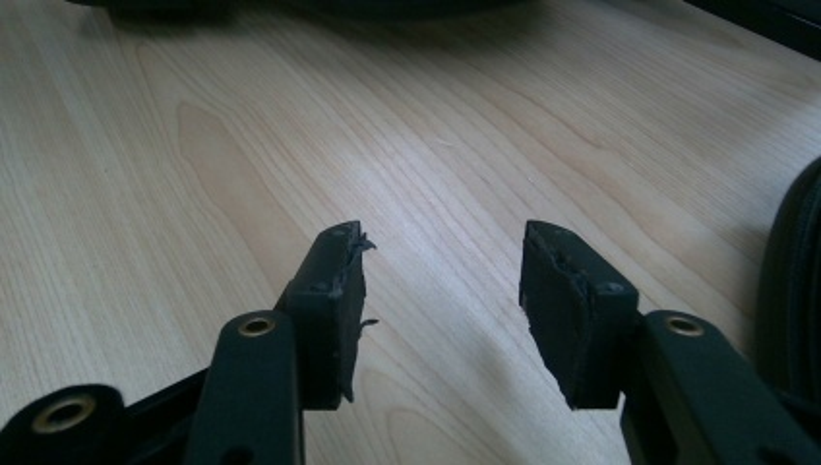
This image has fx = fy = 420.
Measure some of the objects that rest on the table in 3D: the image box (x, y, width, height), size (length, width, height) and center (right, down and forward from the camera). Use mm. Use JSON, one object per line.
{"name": "black plastic object", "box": [519, 221, 122, 188], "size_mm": [46, 15, 61], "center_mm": [39, 23, 113]}

